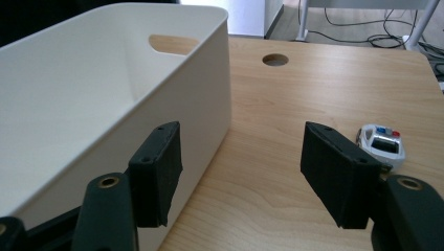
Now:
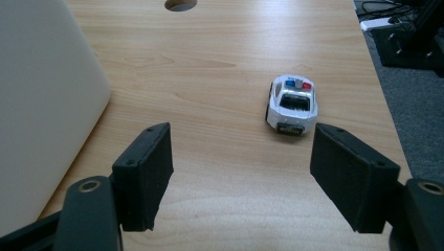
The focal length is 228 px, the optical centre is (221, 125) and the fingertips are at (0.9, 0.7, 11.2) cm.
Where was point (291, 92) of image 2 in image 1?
[381, 137]
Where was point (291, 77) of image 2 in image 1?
[378, 126]
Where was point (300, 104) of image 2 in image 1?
[389, 147]
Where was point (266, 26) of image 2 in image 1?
[350, 84]
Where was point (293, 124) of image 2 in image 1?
[383, 163]
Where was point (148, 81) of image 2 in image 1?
[254, 116]
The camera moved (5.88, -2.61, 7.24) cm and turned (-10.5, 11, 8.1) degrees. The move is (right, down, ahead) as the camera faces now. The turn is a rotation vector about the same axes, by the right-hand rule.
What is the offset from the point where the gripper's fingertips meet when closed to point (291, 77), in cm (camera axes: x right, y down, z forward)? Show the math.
Match in image 1: (378, 126)
Lens distortion: small
Without the rotation = (378, 126) rotated by (10.5, -11, -8.1) degrees = (319, 68)
Parallax in x = 319 − 291 = 28 px
Pixels from centre = 319 − 221 = 98 px
Depth = (focal length × move right − pixels from centre × move ahead) ÷ parallax = (228 × 5.88 − 98 × 7.24) ÷ 28 = (1340.64 − 709.52) ÷ 28 = 631.12 ÷ 28 = 22.5 cm
Right of the camera = (x − centre x) × depth ÷ focal length = (291 − 221) × 22.5 ÷ 228 = 6.9 cm
Down from the camera = (y − centre y) × depth ÷ focal length = (77 − 125) × 22.5 ÷ 228 = -4.7 cm
From the fingertips = (right, down, depth) − fingertips = (6.9, -4.7, 22.5) − (0.9, 0.7, 11.2) = (6.0, -5.4, 11.3) cm
If I closed now, would that point be between the fingertips? no
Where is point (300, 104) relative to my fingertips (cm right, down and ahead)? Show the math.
Match in image 1: (389, 147)
Lens distortion: small
Without the rotation = (389, 147) rotated by (10.5, -11, -8.1) degrees = (329, 86)
Parallax in x = 329 − 300 = 29 px
Pixels from centre = 329 − 221 = 108 px
Depth = (focal length × move right − pixels from centre × move ahead) ÷ parallax = (228 × 5.88 − 108 × 7.24) ÷ 29 = (1340.64 − 781.92) ÷ 29 = 558.72 ÷ 29 = 19.3 cm
Right of the camera = (x − centre x) × depth ÷ focal length = (300 − 221) × 19.3 ÷ 228 = 6.7 cm
Down from the camera = (y − centre y) × depth ÷ focal length = (104 − 125) × 19.3 ÷ 228 = -1.8 cm
From the fingertips = (right, down, depth) − fingertips = (6.7, -1.8, 19.3) − (0.9, 0.7, 11.2) = (5.8, -2.5, 8.1) cm
If I closed now, would that point be between the fingertips? no
